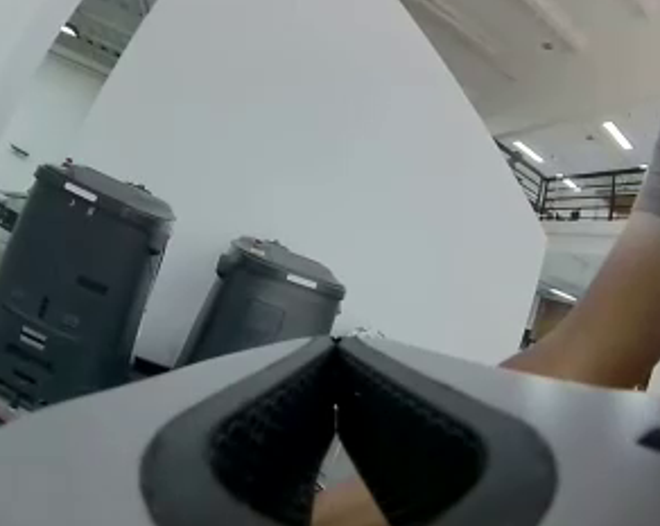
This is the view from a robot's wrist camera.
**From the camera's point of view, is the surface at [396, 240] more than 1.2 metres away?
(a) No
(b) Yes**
b

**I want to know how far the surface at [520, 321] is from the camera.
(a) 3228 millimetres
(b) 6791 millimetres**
a

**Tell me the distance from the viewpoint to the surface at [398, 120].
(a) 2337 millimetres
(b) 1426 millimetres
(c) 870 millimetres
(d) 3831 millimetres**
a

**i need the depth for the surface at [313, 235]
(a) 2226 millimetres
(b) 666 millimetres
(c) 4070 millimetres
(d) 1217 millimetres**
a

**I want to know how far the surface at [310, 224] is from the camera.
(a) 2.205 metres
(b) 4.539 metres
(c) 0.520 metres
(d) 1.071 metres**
a

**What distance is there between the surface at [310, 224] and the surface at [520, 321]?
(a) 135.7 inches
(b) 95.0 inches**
b

